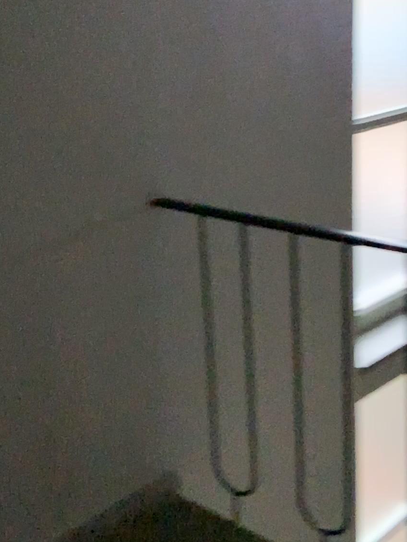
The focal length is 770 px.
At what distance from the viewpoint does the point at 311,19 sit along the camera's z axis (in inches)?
93.6

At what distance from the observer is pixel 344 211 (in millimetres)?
2700

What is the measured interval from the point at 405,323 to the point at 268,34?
1560 millimetres

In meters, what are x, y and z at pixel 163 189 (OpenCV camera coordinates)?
(-0.11, -0.22, 2.11)

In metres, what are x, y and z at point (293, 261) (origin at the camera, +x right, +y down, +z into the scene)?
(0.24, -0.02, 2.02)

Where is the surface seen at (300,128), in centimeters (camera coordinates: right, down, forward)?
(31, -46, 245)

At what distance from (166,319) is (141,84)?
2.21 ft

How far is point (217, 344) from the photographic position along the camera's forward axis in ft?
7.81

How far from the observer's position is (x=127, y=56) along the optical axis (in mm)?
1921

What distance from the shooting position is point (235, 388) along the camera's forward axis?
8.11 feet

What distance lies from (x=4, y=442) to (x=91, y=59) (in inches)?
38.0

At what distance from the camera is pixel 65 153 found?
186cm

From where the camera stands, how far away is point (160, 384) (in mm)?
2260

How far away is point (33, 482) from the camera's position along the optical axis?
2012 mm

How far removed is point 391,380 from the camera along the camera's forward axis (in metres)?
3.39

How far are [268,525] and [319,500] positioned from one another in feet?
1.13
